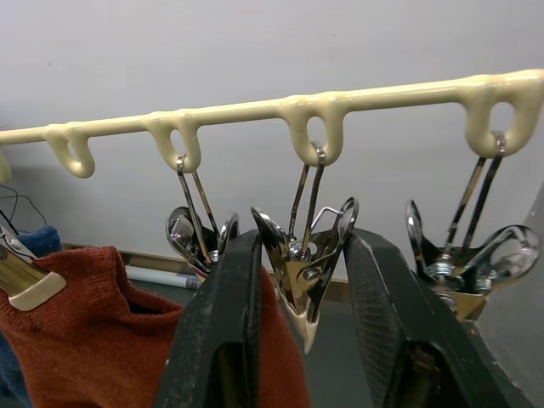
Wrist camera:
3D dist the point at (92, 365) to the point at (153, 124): 83 mm
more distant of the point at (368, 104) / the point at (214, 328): The point at (368, 104)
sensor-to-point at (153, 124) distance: 113 mm
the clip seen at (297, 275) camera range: 106 mm
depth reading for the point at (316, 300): 112 mm
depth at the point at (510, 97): 79 mm
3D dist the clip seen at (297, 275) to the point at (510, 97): 74 mm
